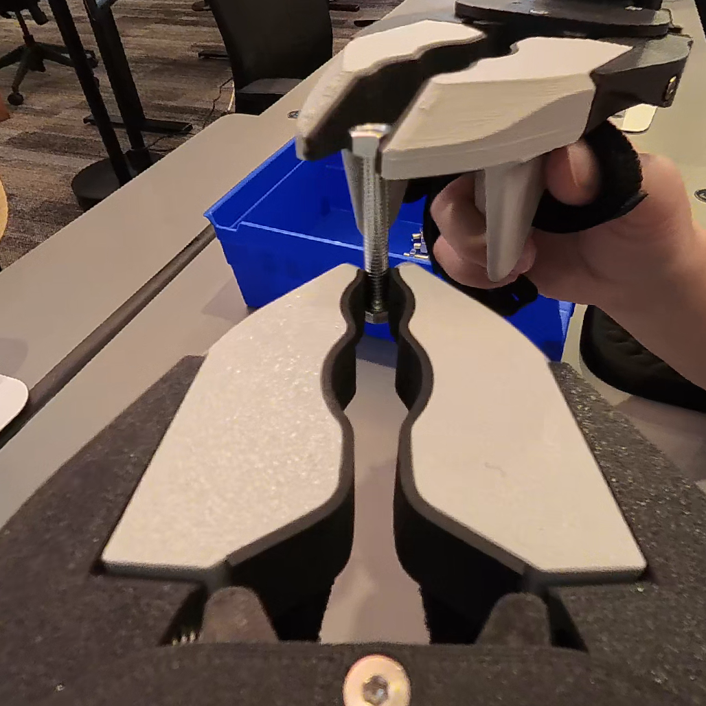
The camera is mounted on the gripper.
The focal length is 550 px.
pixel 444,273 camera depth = 21.8cm.
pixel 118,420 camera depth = 8.5cm.
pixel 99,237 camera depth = 62.1cm.
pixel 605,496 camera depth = 7.3cm.
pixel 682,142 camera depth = 77.8cm.
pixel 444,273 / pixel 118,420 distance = 15.7cm.
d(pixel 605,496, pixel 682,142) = 91.3cm.
